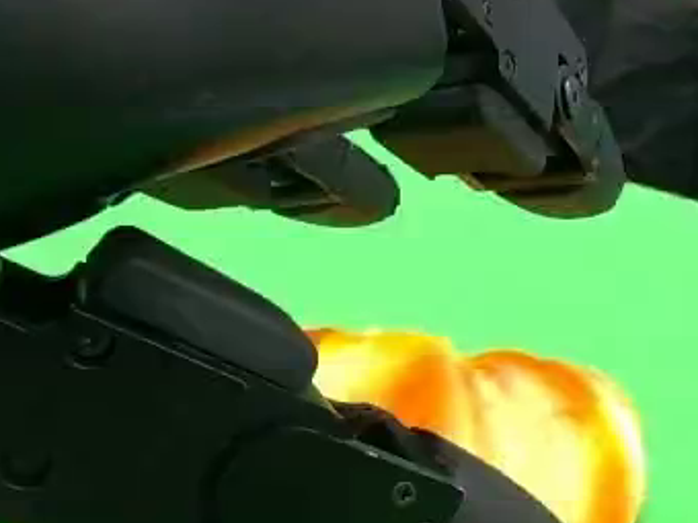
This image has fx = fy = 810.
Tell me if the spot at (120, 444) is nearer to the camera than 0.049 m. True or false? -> false
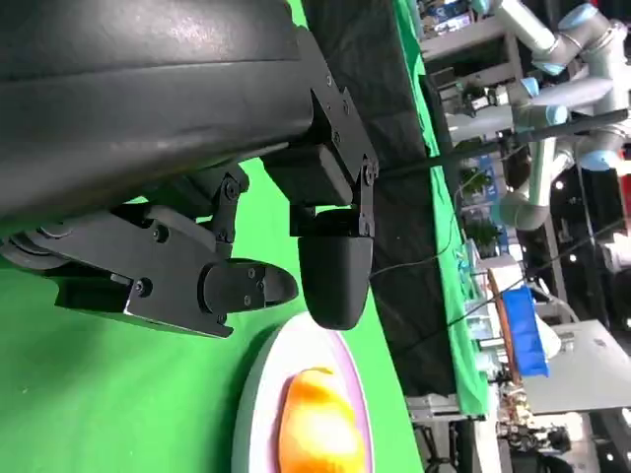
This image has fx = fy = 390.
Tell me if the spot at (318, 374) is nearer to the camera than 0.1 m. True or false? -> false
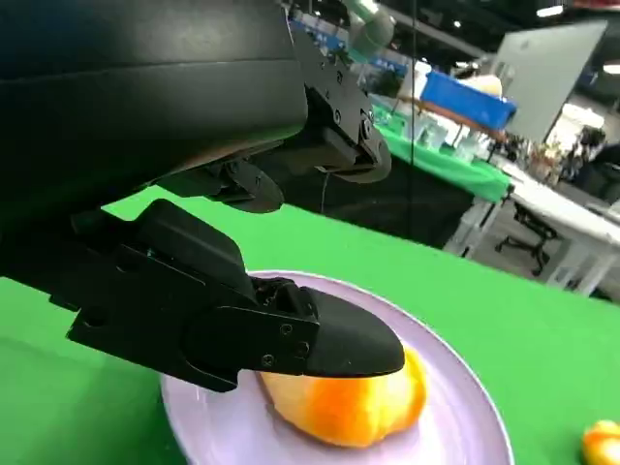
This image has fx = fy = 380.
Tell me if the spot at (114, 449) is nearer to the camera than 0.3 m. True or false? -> true
